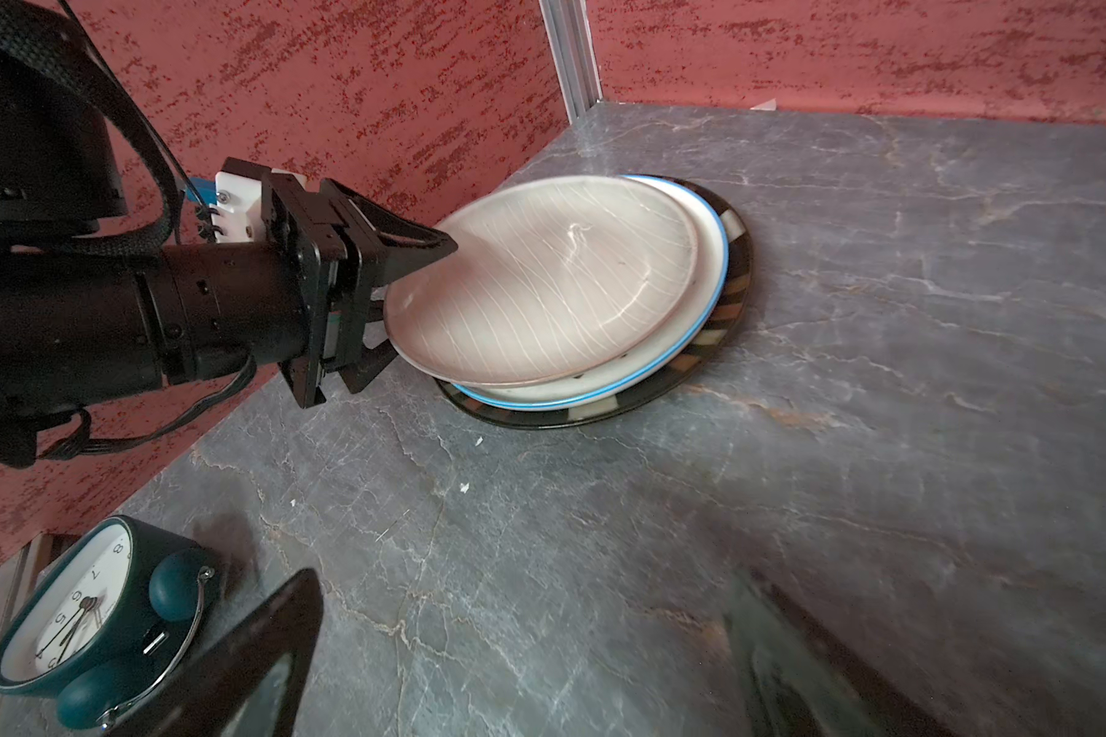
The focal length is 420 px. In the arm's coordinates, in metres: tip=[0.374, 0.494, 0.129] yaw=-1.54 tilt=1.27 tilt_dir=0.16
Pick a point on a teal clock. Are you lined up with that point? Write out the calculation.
Teal clock: at (82, 612)
Where the gripper would land if it went straight down: (614, 681)
Error right in the image ≈ -0.290 m
Error up in the image ≈ 0.040 m
Image right, in the arm's axes = (cos(yaw), sin(yaw)) = (cos(-1.54), sin(-1.54)) = (0.031, -1.000)
Image up, in the arm's axes = (-sin(yaw), cos(yaw)) = (1.000, 0.031)
Move = error right × image right + error up × image up = -0.290 × (0.031, -1.000) + 0.040 × (1.000, 0.031) = (0.031, 0.291) m
New position = tip + move = (0.374, 0.494) + (0.031, 0.291) = (0.405, 0.785) m
Distance to move = √(0.031² + 0.291²) = 0.293 m
Lined up (within 0.02 m)? 0.293 ≥ 0.02, so no
